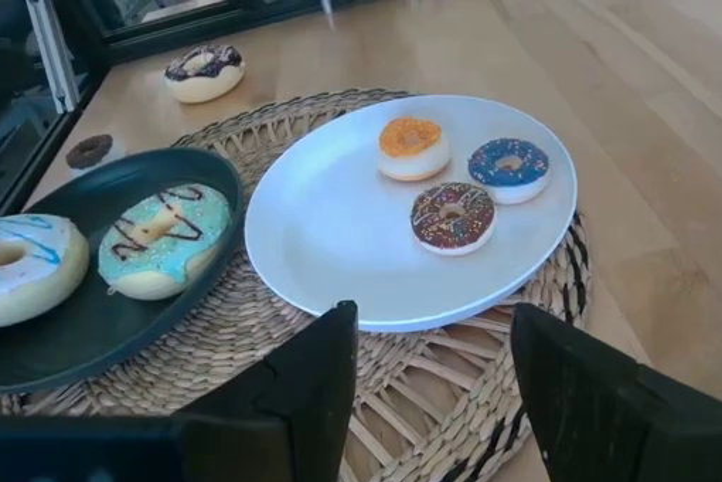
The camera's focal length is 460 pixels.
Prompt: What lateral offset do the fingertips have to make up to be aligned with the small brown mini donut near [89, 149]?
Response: Roughly 28.6 cm left for the small brown mini donut near [89, 149].

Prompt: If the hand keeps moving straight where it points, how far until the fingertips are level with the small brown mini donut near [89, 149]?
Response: Approx. 31.7 cm.

